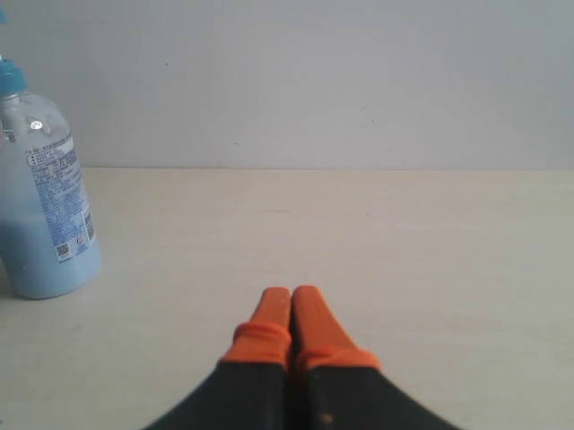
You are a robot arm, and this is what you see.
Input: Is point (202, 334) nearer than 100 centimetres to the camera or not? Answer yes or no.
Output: yes
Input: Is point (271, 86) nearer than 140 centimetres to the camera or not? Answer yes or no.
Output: yes
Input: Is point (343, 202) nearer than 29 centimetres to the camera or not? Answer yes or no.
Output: no
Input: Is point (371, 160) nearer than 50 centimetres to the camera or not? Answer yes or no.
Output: no
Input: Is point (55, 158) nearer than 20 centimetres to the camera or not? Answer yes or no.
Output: no
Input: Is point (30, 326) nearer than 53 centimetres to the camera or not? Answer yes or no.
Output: yes
